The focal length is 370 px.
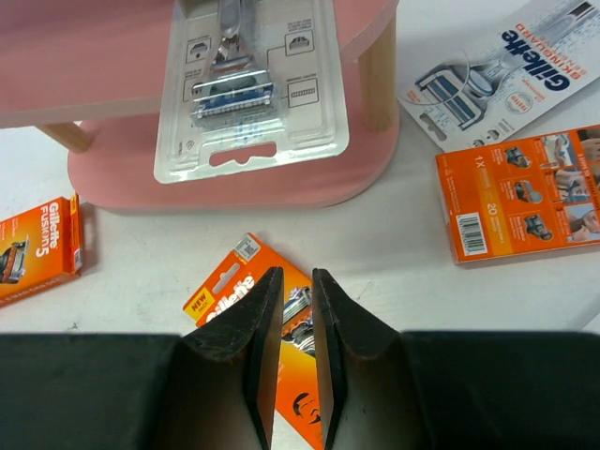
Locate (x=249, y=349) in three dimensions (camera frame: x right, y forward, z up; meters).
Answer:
(-0.009, 0.068, -0.023)

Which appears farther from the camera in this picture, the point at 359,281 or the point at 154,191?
the point at 154,191

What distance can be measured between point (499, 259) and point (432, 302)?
2.72 inches

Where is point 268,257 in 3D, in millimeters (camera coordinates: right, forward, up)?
(-28, 346, -31)

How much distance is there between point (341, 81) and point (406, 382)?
7.02 inches

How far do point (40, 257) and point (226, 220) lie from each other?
0.709 ft

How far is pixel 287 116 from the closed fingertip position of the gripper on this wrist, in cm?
8.2

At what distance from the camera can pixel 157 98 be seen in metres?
0.219

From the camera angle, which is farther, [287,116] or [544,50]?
[544,50]

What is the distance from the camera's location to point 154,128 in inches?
16.98

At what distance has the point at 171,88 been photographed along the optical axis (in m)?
0.214

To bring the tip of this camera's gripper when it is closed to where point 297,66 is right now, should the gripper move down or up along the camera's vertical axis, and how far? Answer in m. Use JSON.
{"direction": "up", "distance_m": 0.103}

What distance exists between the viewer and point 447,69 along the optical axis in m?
0.376

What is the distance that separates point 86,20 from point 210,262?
23.1 cm

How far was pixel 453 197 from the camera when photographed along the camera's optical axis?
1.042 feet

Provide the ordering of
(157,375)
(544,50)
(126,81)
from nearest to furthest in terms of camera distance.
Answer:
(157,375), (126,81), (544,50)

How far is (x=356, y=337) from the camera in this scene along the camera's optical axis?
7.7 cm

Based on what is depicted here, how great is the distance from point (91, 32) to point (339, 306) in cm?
26.9

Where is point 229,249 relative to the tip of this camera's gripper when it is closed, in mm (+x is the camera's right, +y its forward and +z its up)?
(-69, 235, -8)

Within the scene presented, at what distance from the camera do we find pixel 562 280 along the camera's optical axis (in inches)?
11.88

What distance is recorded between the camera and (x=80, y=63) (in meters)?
0.245

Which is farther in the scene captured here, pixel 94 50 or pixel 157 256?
pixel 157 256

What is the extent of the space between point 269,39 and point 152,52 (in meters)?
0.080

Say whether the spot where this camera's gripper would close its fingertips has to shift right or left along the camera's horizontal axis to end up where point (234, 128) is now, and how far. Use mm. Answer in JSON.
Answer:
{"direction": "left", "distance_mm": 30}

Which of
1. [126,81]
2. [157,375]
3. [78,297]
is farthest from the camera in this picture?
[78,297]

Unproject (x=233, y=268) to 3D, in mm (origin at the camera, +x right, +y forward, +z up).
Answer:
(-61, 352, -43)

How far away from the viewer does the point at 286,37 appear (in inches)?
8.06
